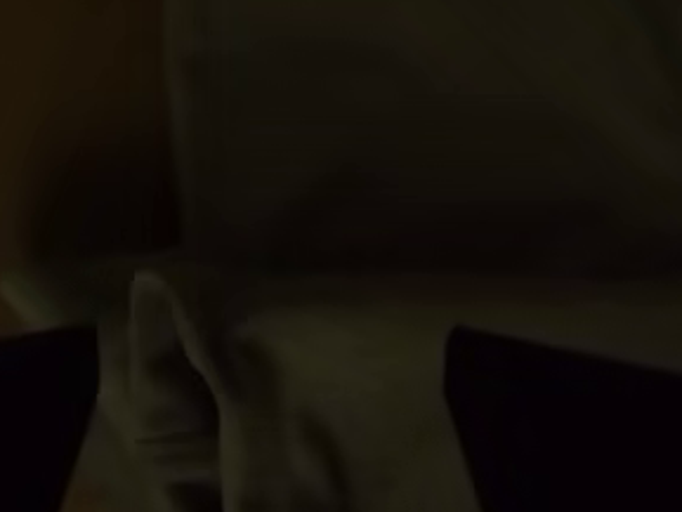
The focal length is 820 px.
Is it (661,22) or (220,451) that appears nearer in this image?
(220,451)

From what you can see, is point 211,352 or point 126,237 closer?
point 211,352

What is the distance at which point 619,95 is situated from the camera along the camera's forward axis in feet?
0.797

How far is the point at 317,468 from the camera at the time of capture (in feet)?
0.628

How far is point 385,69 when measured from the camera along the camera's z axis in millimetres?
226

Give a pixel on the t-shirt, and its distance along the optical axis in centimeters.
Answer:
(300,506), 18.9 centimeters

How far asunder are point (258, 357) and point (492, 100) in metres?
0.105

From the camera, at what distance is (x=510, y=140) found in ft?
0.760

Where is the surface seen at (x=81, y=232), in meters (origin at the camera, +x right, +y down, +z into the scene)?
(-0.069, -0.005, 0.212)

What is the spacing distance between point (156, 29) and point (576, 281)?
0.462 ft

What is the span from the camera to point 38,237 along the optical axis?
209mm

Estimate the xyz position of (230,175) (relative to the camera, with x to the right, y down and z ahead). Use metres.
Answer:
(-0.029, -0.021, 0.209)

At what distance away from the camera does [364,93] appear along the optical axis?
22.3cm

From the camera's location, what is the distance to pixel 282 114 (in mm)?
217

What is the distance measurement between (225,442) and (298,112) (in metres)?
0.091

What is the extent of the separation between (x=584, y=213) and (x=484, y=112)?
0.143 feet

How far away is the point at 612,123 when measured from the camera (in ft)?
0.791
